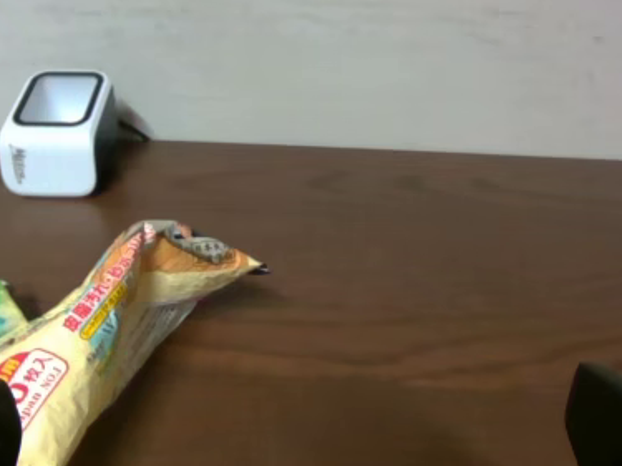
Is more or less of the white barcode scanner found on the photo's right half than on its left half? less
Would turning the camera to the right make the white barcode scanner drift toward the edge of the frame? yes
